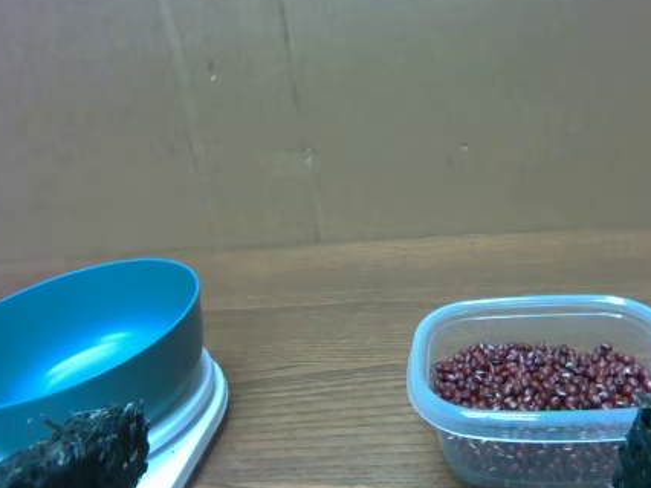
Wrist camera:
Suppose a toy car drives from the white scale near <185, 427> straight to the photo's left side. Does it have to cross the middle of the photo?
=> no
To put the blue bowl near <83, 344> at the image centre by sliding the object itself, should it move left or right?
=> right
